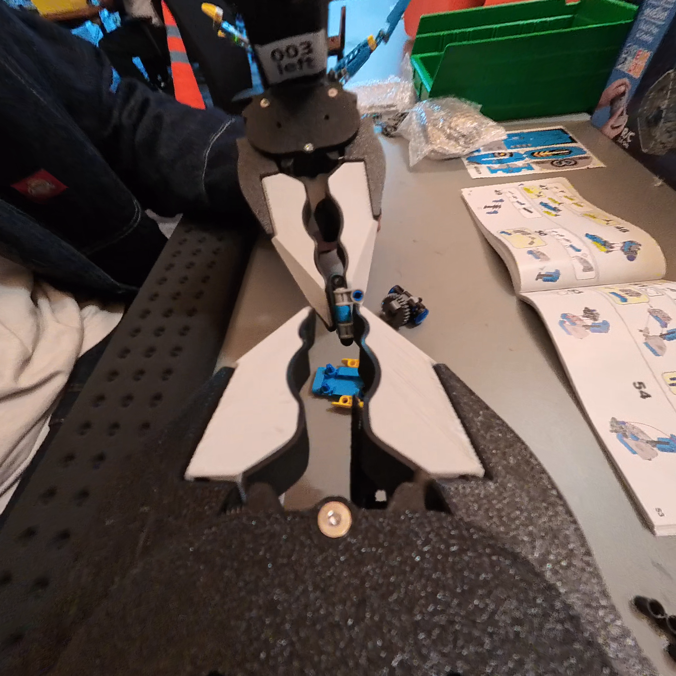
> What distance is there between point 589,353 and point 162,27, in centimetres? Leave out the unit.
347.6
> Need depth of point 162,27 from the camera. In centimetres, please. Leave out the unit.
219.0
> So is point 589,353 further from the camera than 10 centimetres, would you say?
yes
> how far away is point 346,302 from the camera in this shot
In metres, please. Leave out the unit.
0.153
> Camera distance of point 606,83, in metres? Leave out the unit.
0.424
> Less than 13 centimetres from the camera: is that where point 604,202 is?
no
